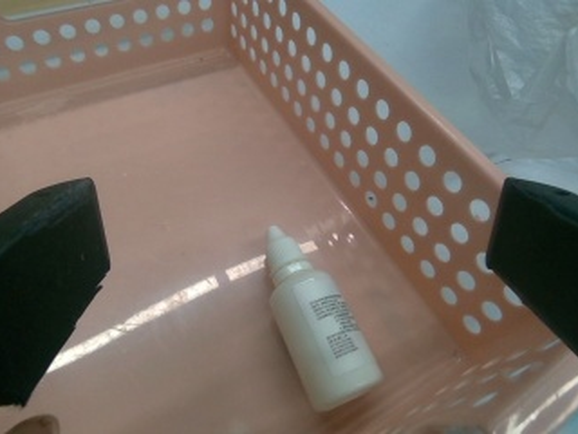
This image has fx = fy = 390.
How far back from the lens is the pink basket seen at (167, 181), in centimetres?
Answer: 22.5 cm.
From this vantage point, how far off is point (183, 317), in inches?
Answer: 7.2 in.
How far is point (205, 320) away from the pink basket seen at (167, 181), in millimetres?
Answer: 87 mm.
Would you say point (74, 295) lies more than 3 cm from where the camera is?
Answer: Yes.
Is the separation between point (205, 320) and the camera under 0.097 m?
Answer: No.
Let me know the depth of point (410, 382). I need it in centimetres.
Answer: 17.5 cm.
